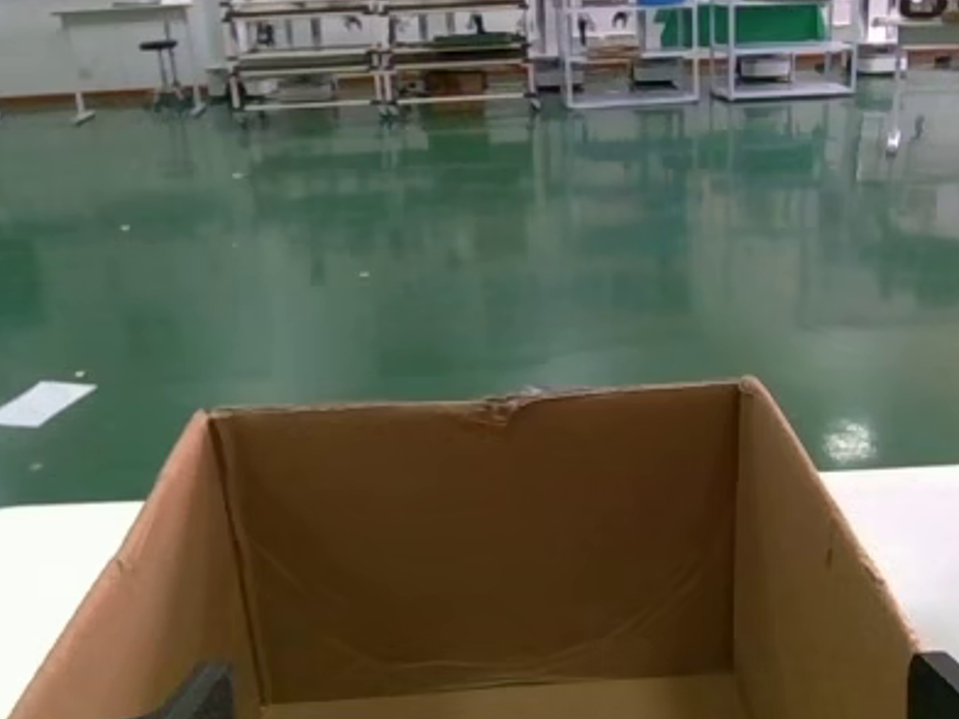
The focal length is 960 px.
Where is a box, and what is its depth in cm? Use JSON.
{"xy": [585, 627], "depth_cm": 45.8}
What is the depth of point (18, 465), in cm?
229.2
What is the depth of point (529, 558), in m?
0.44
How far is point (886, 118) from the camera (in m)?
5.54
